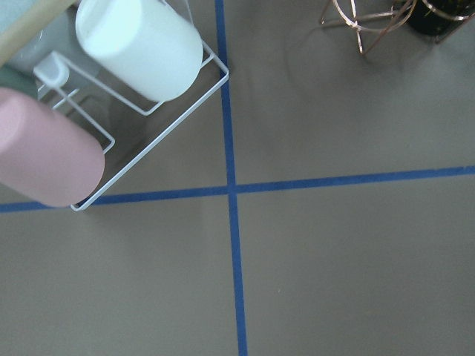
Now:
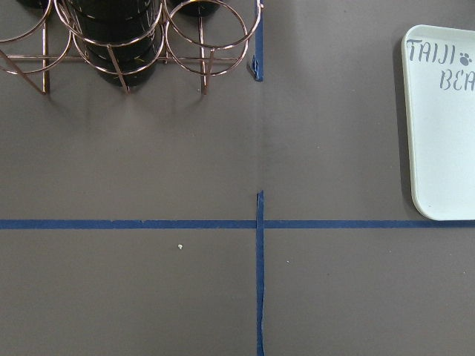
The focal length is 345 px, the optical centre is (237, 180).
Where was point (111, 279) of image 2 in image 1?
[444, 222]
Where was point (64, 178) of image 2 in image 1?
[389, 131]
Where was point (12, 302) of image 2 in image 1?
[361, 246]
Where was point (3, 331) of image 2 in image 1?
[357, 272]
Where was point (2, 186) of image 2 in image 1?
[337, 143]
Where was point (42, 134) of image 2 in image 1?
[363, 92]
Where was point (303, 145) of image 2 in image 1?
out of view
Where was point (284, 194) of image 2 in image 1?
out of view
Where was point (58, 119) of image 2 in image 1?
[375, 76]
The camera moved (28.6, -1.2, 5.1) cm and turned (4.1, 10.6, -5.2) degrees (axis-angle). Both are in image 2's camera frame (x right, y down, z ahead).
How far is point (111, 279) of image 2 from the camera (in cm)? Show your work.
Same point in image 1: (444, 222)
Lens distortion: small
With the camera's turn undone = (444, 222) rotated by (-4.1, -10.6, 5.2) degrees = (362, 257)
Parallax in x = 362 − 111 = 251 px
Pixels from centre = 362 − 237 = 125 px
Depth = (focal length × move right − pixels from centre × move ahead) / parallax = (345 × 28.6 − 125 × 5.1) / 251 = (9867 − 637.5) / 251 = 9229.5 / 251 = 36.8 cm
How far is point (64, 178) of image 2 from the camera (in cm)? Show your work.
Same point in image 1: (389, 131)
Lens distortion: small
With the camera's turn undone = (389, 131) rotated by (-4.1, -10.6, 5.2) degrees = (320, 168)
Parallax in x = 320 − 64 = 256 px
Pixels from centre = 320 − 237 = 83 px
Depth = (focal length × move right − pixels from centre × move ahead) / parallax = (345 × 28.6 − 83 × 5.1) / 256 = (9867 − 423.3) / 256 = 9443.7 / 256 = 36.9 cm
